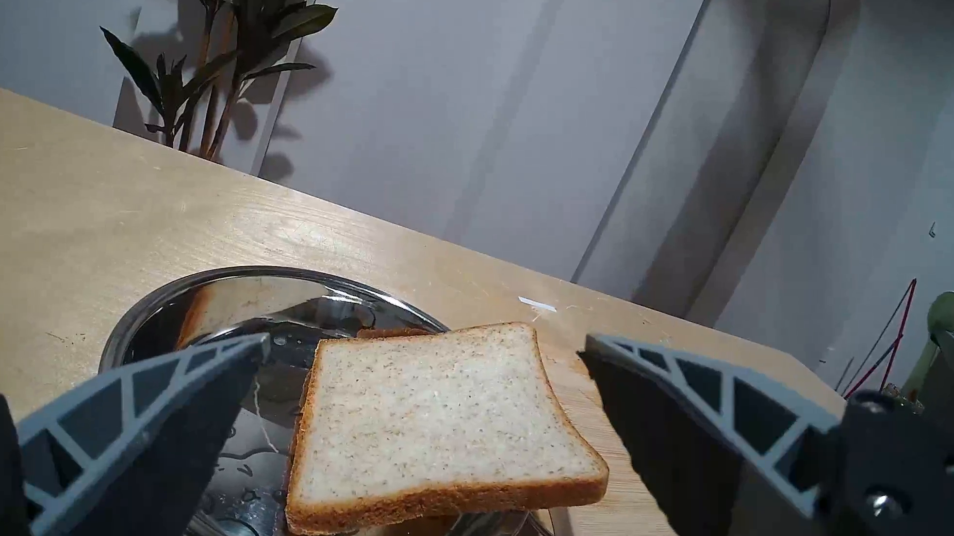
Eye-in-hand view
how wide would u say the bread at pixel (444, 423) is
Approximately 12.4 centimetres.
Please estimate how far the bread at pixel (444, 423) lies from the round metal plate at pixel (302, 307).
About 11.3 centimetres apart.
